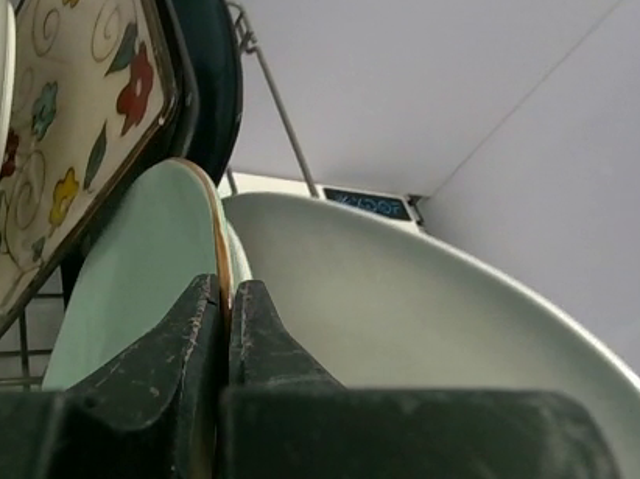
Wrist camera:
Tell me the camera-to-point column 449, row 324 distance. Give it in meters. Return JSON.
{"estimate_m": 0.227}
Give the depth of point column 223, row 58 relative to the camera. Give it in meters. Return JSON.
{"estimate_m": 0.299}
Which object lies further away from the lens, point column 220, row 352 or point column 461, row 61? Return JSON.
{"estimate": "point column 461, row 61"}
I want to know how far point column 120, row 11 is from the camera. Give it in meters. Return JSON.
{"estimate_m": 0.276}
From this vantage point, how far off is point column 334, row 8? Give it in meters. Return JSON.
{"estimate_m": 0.483}
